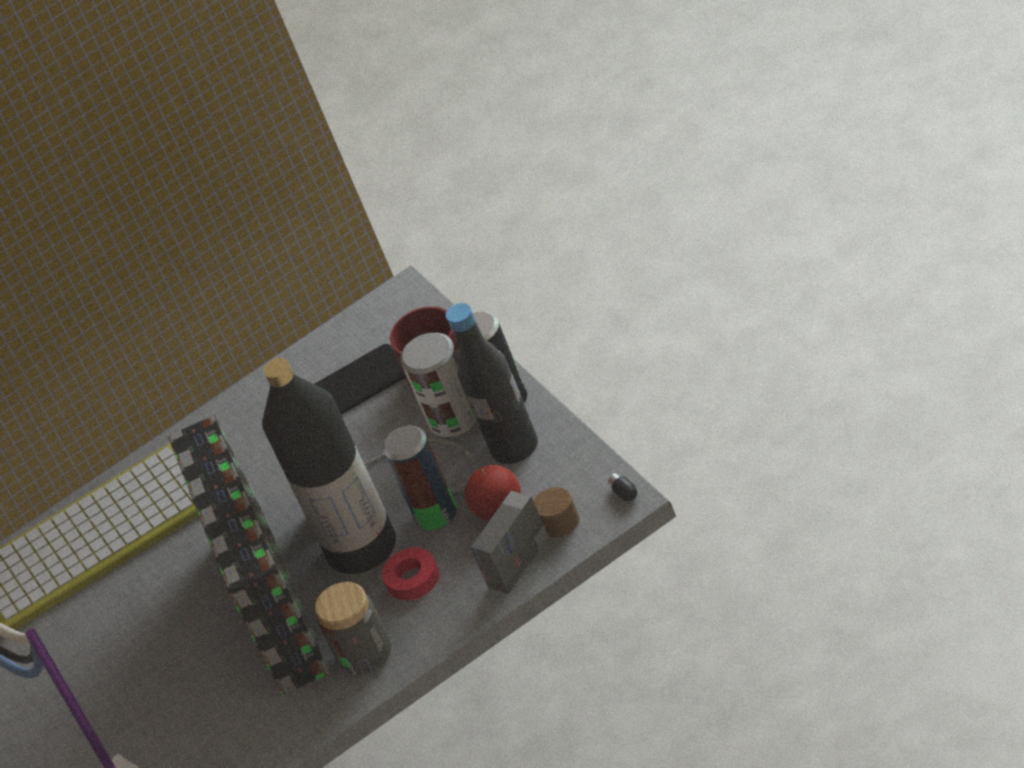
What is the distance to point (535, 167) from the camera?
567.6 cm

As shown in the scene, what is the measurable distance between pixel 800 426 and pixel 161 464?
1.10 meters

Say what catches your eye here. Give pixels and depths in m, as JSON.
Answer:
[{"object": "bottle", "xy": [491, 391], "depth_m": 4.191}, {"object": "keyboard", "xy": [92, 537], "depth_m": 4.369}]

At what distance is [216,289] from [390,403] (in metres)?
0.33

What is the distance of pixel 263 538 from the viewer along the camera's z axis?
13.244 feet

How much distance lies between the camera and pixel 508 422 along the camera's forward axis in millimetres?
4230

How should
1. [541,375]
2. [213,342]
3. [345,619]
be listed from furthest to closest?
[541,375] → [213,342] → [345,619]

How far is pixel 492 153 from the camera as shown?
572.9cm

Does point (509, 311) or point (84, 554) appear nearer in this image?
point (84, 554)

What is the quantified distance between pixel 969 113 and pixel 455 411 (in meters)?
1.47

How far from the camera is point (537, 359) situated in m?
5.38

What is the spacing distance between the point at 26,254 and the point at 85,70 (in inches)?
9.83

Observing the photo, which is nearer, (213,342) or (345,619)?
(345,619)

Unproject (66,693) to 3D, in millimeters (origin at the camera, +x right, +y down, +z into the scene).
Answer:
(-492, 342, 3969)

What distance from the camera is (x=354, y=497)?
13.607 ft

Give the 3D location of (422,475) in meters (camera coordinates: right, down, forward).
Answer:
(-0.104, 0.106, 4.169)

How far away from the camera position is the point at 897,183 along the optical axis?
5416 mm

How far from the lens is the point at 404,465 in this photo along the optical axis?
415.3cm
